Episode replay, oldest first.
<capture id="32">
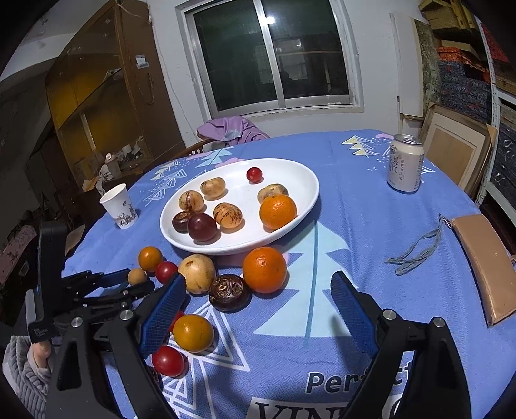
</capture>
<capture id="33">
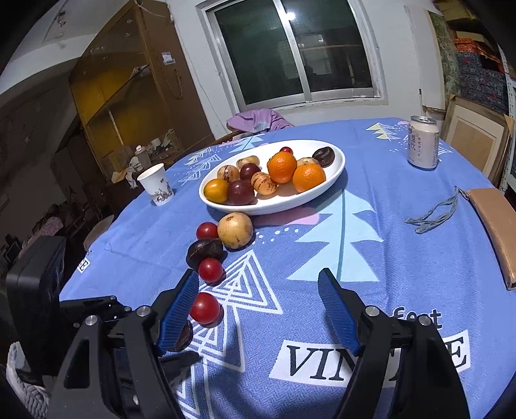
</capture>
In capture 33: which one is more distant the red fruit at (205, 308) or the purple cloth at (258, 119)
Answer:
Measured from the camera, the farther of the red fruit at (205, 308) and the purple cloth at (258, 119) is the purple cloth.
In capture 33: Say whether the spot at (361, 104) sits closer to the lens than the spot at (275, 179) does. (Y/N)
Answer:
N
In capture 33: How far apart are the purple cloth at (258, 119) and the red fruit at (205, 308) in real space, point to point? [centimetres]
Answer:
From the purple cloth at (258, 119) to the red fruit at (205, 308) it is 117.2 centimeters.
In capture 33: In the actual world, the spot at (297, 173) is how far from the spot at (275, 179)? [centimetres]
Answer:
The distance from the spot at (297, 173) to the spot at (275, 179) is 3.3 centimeters.
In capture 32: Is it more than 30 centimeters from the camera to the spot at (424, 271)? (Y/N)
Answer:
N
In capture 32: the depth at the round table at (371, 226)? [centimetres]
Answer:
The distance between the camera and the round table at (371, 226) comes out to 23.5 centimeters.
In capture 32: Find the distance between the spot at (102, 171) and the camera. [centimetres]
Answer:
The camera sees the spot at (102, 171) at a depth of 110.1 centimeters.
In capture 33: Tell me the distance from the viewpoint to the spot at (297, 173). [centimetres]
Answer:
From the lens, the spot at (297, 173) is about 26.2 centimeters away.
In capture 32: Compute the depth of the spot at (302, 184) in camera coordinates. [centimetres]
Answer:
Along the camera's viewing axis, the spot at (302, 184) is 32.3 centimeters out.
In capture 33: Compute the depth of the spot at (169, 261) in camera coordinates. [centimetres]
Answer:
From the look of it, the spot at (169, 261) is 26.1 centimeters from the camera.
